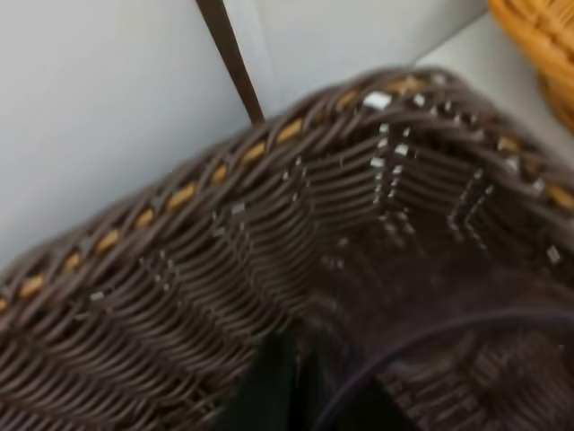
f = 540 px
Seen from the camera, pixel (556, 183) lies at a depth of 13cm.
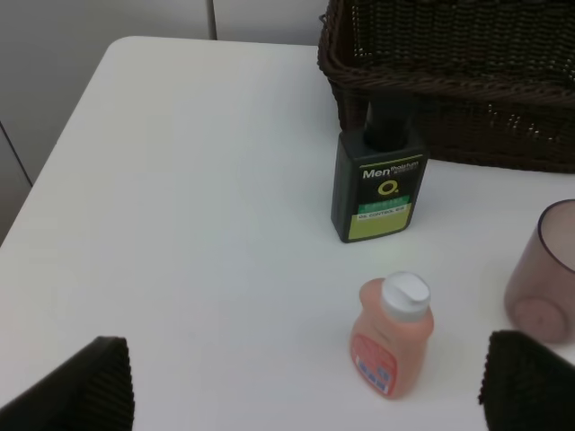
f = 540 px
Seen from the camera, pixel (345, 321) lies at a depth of 47cm.
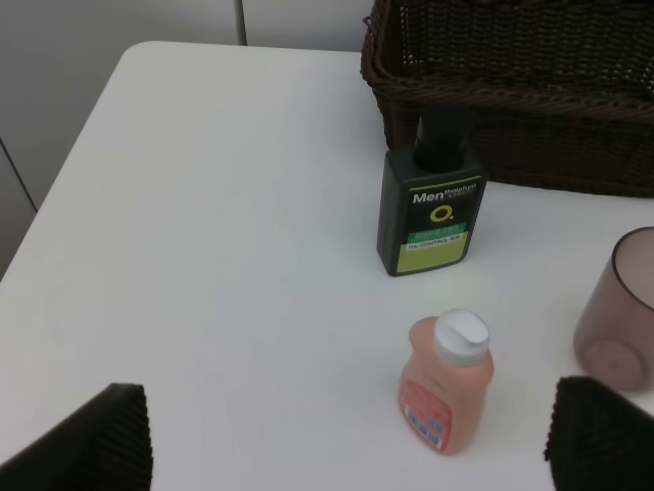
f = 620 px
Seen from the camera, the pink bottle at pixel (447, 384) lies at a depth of 38cm.
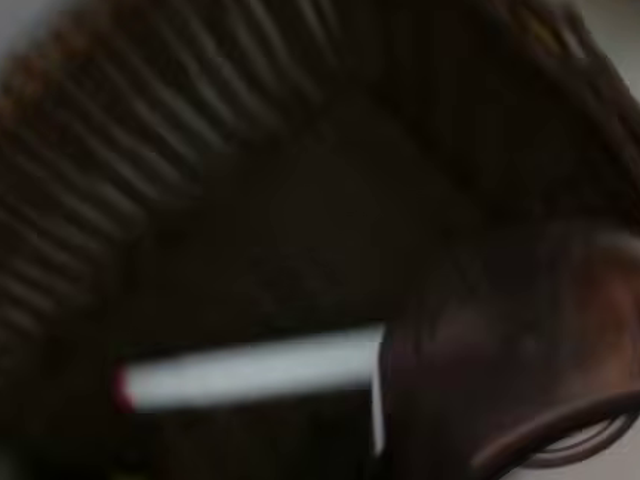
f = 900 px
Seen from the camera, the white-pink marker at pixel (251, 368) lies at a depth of 35cm.
